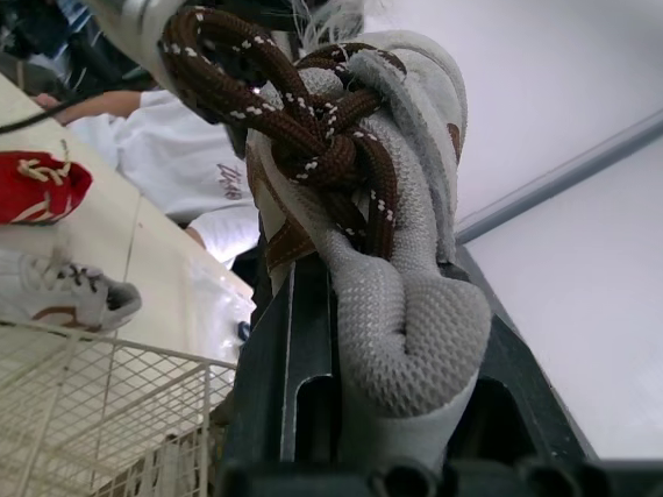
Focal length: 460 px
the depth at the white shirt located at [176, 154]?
The white shirt located at [176, 154] sits about 97.7 cm away.

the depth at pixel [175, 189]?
Pixel [175, 189] sits about 94.2 cm away.

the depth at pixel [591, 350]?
Pixel [591, 350] sits about 70.2 cm away.

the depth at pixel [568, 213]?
Pixel [568, 213] sits about 77.9 cm away.

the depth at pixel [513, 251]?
Pixel [513, 251] sits about 80.5 cm away.

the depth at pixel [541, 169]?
Pixel [541, 169] sits about 82.2 cm away.

